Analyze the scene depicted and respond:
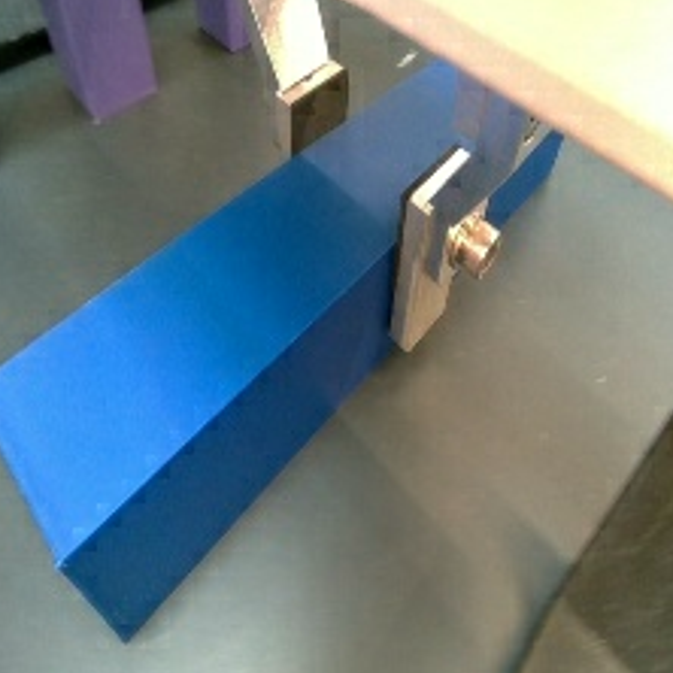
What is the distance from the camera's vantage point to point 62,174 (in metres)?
0.185

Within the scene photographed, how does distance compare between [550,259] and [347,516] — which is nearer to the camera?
[347,516]

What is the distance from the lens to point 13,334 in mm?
144

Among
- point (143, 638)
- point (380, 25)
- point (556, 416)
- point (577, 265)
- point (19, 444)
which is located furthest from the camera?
point (380, 25)

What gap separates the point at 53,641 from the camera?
0.335ft

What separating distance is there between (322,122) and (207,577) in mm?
96

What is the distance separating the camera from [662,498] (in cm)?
9.6

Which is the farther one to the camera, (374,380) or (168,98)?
(168,98)

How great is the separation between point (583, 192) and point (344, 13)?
0.492ft

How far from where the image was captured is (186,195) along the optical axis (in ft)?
0.596

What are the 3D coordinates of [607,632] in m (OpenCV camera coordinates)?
(0.059, 0.048, 0.101)

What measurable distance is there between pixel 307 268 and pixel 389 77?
15.1 centimetres

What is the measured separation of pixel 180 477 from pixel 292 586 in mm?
38

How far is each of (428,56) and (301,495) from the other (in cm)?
19.4

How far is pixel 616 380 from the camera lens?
147mm

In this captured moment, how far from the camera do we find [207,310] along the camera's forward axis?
0.102 meters

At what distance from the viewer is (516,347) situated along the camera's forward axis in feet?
0.499

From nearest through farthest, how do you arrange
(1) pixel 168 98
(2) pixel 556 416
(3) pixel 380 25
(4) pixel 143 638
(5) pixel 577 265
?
(4) pixel 143 638
(2) pixel 556 416
(5) pixel 577 265
(1) pixel 168 98
(3) pixel 380 25

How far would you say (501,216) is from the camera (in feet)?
0.579

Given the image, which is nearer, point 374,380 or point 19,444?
point 19,444

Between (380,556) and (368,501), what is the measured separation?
0.037ft

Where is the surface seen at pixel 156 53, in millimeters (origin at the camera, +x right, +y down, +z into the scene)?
(-89, -105, 236)

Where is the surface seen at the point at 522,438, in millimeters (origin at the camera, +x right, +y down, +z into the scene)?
(53, 22, 135)
